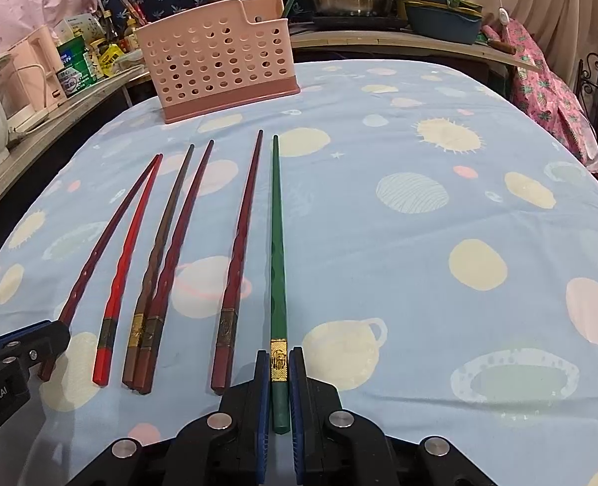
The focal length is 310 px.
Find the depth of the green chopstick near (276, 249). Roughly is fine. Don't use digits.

One hundred sixty-six millimetres.

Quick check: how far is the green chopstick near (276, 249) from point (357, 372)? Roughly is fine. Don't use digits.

Seventy-nine millimetres.

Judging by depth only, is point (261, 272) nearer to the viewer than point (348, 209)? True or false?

True.

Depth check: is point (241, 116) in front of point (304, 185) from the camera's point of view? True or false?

False.

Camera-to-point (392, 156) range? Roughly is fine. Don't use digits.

Two hundred twenty-seven millimetres.

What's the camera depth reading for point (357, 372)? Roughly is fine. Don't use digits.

One hundred fifteen millimetres.

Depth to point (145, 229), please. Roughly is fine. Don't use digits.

Two hundred two millimetres.

